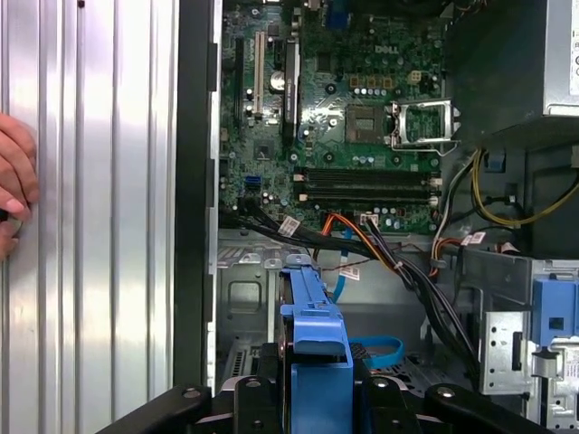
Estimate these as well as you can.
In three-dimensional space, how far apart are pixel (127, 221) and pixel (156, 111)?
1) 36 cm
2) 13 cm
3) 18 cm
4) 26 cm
2
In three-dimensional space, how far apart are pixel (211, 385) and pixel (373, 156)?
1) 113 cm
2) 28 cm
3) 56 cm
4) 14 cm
2
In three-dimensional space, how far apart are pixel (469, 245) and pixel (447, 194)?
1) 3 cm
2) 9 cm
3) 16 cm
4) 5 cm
2
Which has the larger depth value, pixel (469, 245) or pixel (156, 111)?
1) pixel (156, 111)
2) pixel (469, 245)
1
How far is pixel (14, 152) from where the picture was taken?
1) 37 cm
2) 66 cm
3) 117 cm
1
